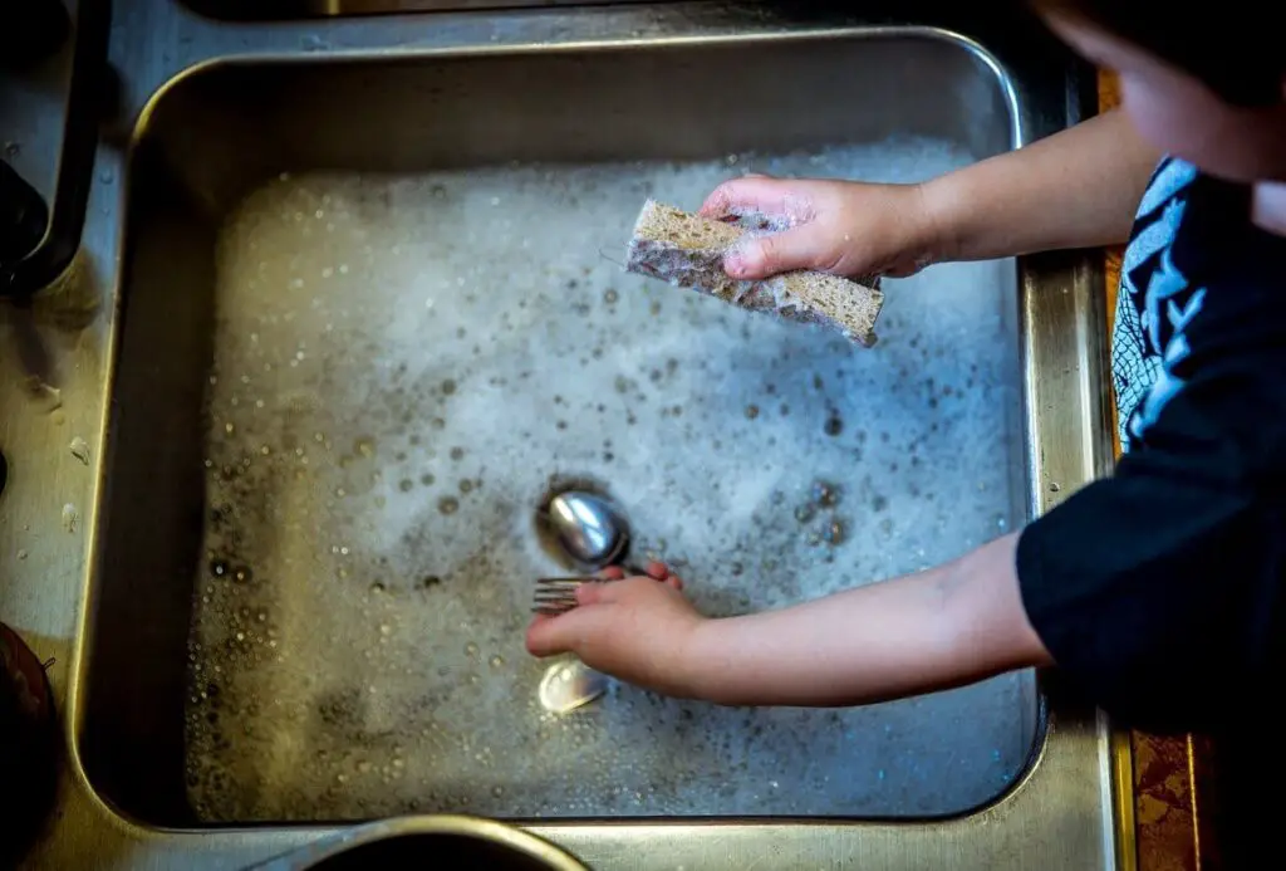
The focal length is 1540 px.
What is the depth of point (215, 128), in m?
0.784
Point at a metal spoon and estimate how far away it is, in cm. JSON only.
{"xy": [588, 528], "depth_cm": 77.1}
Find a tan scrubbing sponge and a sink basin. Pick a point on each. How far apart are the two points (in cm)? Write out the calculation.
Tan scrubbing sponge: pixel (778, 294), depth ≈ 69.4 cm
Sink basin: pixel (500, 386), depth ≈ 80.2 cm
Gap across the image ≈ 14.0 cm
Depth gap = 80.2 - 69.4 = 10.8 cm
Total distance = √(gap across the image² + depth gap²) = √(14.0² + 10.8²) = 17.7 cm
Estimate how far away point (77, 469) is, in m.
0.714
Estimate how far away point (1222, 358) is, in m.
0.564
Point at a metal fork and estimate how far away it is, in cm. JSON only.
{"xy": [567, 591], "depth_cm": 75.4}
